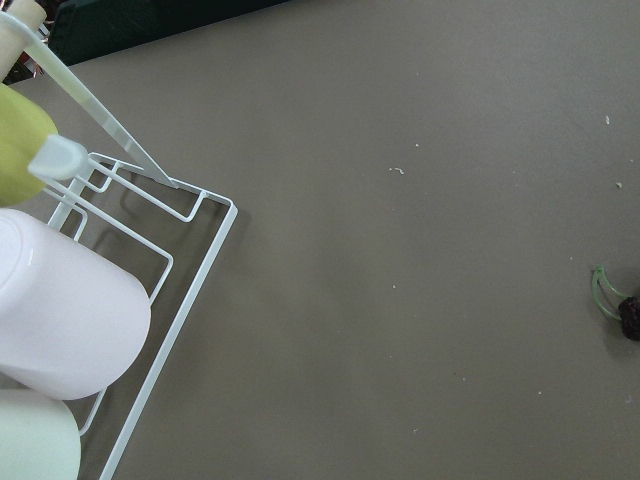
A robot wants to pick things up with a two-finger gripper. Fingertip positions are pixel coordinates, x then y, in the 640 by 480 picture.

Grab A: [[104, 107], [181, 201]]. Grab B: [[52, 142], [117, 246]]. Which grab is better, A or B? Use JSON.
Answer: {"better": "B", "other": "slips"}

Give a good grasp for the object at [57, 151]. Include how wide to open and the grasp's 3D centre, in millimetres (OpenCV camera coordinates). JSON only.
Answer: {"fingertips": [[39, 194], [113, 229]], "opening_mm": 45, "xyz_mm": [-118, -15, 223]}

